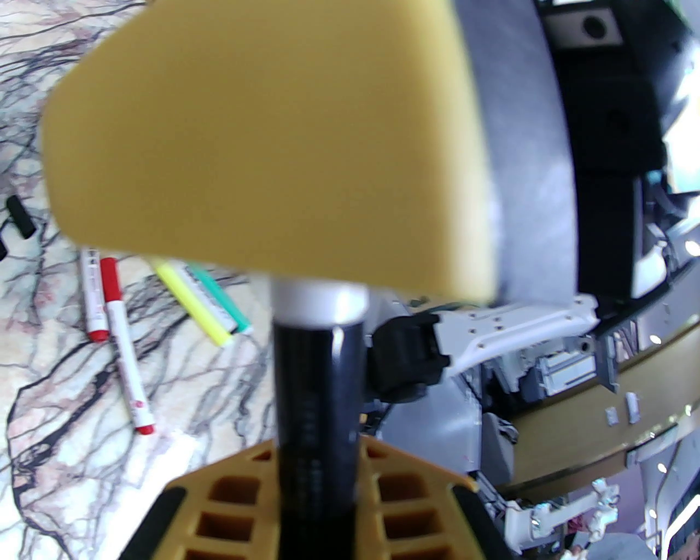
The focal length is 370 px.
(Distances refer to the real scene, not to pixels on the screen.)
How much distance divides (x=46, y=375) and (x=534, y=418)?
352.4 cm

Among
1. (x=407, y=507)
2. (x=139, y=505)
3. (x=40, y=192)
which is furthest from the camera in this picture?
(x=40, y=192)

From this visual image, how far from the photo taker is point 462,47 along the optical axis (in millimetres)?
28

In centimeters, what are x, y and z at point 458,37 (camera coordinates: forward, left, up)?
(2.8, -1.3, 2.2)

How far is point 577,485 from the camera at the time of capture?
1988 mm

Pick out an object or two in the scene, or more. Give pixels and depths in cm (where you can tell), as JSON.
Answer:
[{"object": "tabletop", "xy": [66, 465], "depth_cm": 17.2}, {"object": "black pen barrel", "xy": [320, 392]}]

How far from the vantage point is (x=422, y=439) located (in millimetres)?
548

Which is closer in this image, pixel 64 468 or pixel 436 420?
pixel 64 468

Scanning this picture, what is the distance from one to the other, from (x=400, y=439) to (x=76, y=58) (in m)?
0.698

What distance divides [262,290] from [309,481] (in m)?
0.359

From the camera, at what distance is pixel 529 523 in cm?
61.6

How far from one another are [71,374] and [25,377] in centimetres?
4.0

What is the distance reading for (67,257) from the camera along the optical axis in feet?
0.799

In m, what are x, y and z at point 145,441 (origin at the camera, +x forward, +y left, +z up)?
(0.233, 0.133, -0.133)

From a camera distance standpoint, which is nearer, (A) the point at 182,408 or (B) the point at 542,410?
(A) the point at 182,408

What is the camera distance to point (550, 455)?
7.343 feet

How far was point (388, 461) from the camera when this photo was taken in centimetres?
7.2

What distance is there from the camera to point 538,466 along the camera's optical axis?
223.9 cm
